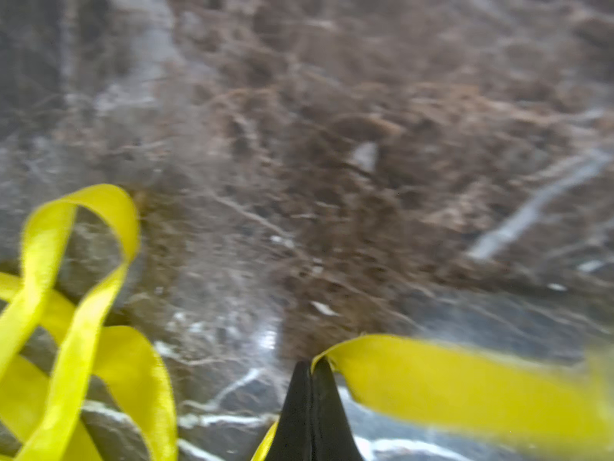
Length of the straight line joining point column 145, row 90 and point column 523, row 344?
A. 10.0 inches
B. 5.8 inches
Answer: B
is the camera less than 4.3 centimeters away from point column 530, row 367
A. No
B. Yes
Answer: A
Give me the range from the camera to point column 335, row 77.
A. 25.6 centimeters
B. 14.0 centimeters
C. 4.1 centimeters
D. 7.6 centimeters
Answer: D
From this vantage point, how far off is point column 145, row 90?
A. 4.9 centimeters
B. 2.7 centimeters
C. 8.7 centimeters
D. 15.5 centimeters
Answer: C
